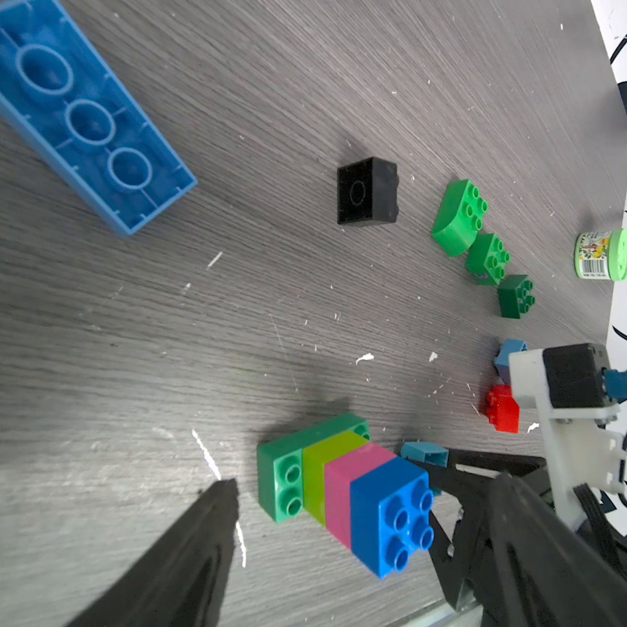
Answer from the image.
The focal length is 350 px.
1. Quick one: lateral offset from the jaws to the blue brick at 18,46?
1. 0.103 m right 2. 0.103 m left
2
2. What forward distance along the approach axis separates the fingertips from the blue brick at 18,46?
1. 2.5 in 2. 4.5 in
1
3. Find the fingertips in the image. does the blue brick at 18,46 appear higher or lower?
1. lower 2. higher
2
